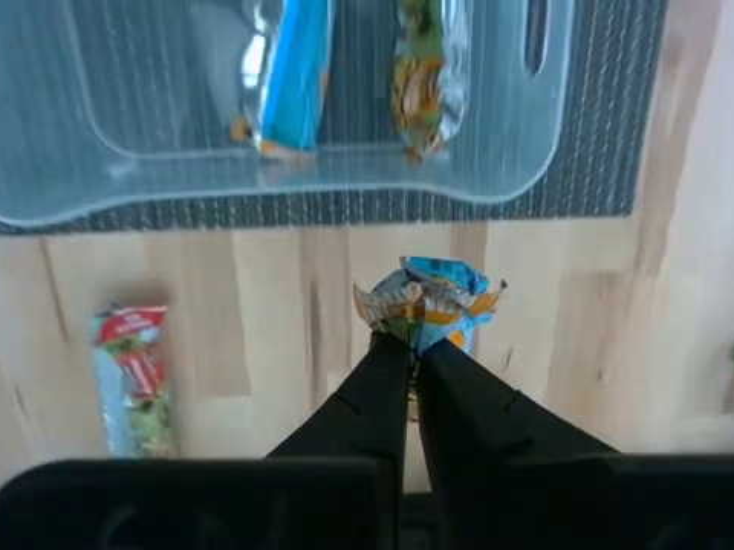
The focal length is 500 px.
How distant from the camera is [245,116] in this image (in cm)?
22.2

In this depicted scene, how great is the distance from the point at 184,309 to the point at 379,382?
0.21 meters

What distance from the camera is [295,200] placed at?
24.8cm

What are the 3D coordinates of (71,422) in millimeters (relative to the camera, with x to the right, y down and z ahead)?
(-172, 86, 289)

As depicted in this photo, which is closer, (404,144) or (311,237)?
(404,144)

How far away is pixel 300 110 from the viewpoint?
20.9cm

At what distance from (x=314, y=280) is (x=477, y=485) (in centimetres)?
20.4

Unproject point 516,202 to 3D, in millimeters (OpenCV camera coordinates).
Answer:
(77, -37, 255)

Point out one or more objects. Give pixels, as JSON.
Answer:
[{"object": "clear bin", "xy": [269, 168]}]

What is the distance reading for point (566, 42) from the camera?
0.15 metres

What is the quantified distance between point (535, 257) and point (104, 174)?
22.1cm

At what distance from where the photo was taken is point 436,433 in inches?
3.40

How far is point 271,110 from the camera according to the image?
206mm

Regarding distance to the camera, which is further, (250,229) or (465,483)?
(250,229)

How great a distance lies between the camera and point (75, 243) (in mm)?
250

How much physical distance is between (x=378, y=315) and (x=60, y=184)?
20.8 cm

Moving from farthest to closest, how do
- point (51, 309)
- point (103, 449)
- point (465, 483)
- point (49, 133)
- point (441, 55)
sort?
1. point (103, 449)
2. point (51, 309)
3. point (49, 133)
4. point (441, 55)
5. point (465, 483)

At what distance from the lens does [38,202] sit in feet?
0.56
